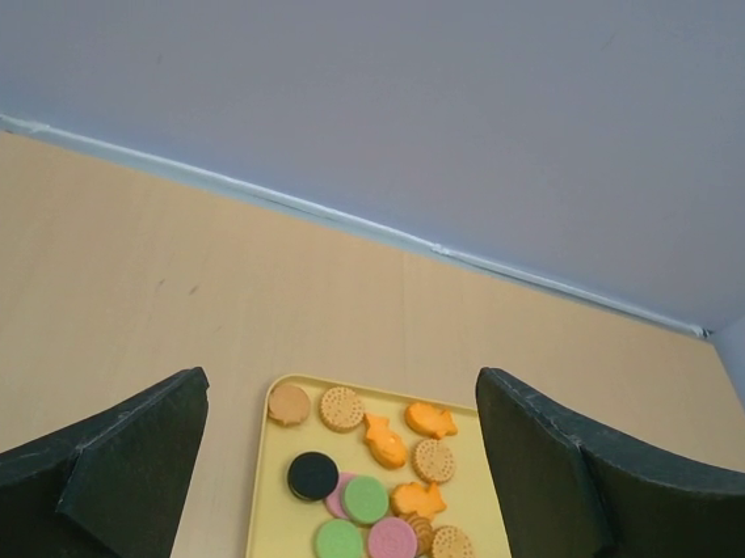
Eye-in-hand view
In the camera image, which way should you not move to go from the black cookie @ (312, 472) toward the tan cookie @ (453, 550), right or left?
A: left B: right
Answer: A
In a left-right flipped copy of this picture, which side would the tan cookie @ (453, 550) be on relative to the black cookie @ (312, 472), left or right?
A: left B: right
Answer: A
